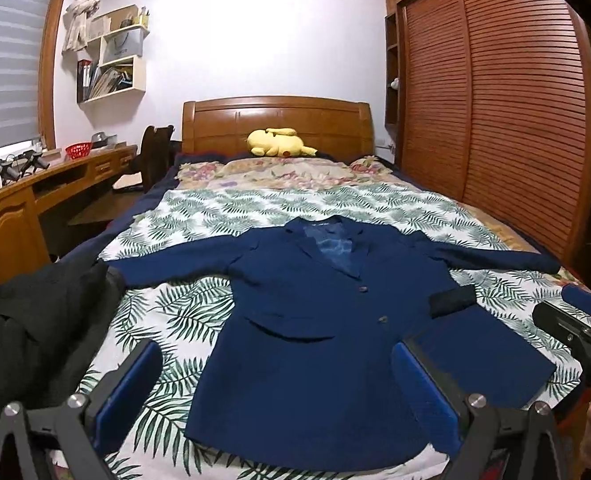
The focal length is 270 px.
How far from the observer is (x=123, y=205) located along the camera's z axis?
4.177 ft

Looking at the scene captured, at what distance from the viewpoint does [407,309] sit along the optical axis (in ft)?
1.398

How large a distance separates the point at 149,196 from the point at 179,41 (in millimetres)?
1527

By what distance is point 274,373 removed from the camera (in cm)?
27.9

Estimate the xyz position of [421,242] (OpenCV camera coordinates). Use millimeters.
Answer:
(329, 2, 661)

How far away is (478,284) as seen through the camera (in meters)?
0.528

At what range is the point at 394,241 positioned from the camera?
0.695 m

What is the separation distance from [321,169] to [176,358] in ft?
4.887

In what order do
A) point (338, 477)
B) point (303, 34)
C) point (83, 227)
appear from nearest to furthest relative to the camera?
1. point (338, 477)
2. point (83, 227)
3. point (303, 34)

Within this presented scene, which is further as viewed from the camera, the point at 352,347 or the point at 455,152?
the point at 455,152

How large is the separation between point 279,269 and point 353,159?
5.510 feet

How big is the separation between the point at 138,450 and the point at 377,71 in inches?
100.67

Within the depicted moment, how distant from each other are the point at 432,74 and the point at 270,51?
4.046 ft

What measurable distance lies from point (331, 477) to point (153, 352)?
210 millimetres

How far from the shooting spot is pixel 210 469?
0.171 metres

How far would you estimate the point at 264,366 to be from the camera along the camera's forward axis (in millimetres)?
286

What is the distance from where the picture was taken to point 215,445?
0.177 metres

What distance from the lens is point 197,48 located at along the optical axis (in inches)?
65.88

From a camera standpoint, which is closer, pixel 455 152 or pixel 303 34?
pixel 455 152

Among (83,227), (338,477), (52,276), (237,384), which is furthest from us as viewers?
(83,227)

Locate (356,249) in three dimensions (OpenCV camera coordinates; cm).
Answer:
(15.0, 2.2, 65.6)

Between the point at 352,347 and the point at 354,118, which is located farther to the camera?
the point at 354,118

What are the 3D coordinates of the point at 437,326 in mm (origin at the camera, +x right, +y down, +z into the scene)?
(233, 134, 384)
